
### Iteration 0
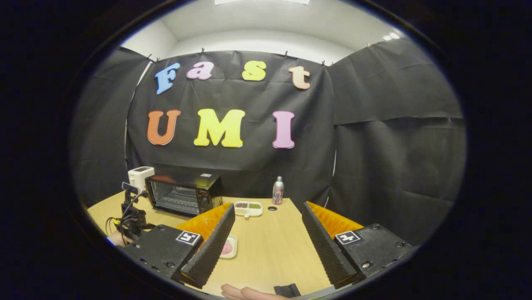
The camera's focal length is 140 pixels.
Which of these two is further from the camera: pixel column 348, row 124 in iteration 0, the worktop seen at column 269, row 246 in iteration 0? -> pixel column 348, row 124 in iteration 0

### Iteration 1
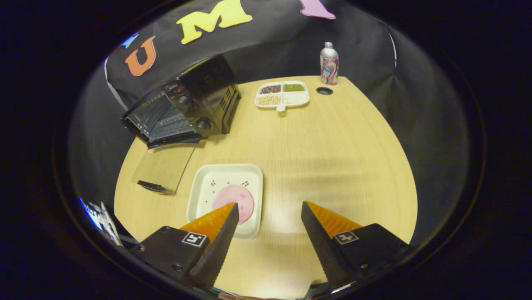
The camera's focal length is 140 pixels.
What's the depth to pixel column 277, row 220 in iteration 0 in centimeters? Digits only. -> 57.8

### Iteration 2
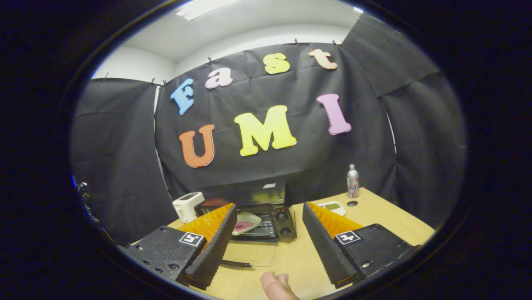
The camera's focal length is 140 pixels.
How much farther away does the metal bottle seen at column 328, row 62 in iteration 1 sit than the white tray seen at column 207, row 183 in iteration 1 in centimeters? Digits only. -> 4.1
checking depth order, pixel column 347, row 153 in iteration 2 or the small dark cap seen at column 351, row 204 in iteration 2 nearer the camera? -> small dark cap seen at column 351, row 204 in iteration 2
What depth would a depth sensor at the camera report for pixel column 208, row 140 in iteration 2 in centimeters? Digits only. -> 86.3
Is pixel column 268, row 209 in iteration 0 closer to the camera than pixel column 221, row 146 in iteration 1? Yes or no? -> No
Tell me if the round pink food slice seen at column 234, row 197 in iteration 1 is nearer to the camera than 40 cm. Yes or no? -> Yes
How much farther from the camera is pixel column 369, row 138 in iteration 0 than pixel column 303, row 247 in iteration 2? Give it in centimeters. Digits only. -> 34.7
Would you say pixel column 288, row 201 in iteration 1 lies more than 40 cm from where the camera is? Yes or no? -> No
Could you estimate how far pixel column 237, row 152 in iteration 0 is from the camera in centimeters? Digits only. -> 90.7
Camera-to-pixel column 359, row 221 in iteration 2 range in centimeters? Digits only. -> 35.5
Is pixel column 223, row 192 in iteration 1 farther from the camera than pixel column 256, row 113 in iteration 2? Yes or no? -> No
